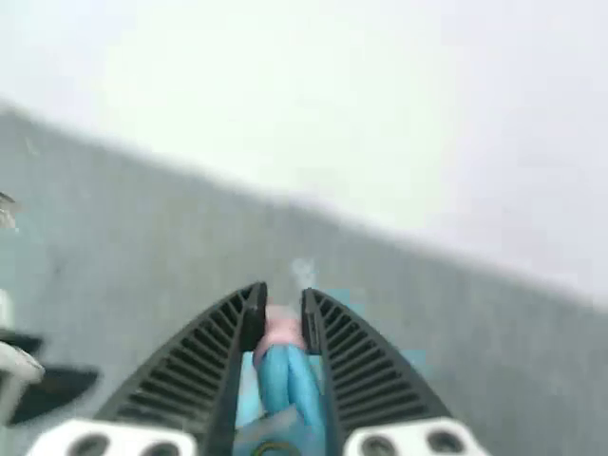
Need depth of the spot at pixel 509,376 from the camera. 0.450 metres
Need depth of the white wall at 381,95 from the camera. 0.437 metres
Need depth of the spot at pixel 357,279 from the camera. 0.515 metres
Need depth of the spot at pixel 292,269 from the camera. 0.514 metres
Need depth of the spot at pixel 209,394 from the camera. 0.087 metres
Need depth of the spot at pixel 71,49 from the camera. 0.536 metres
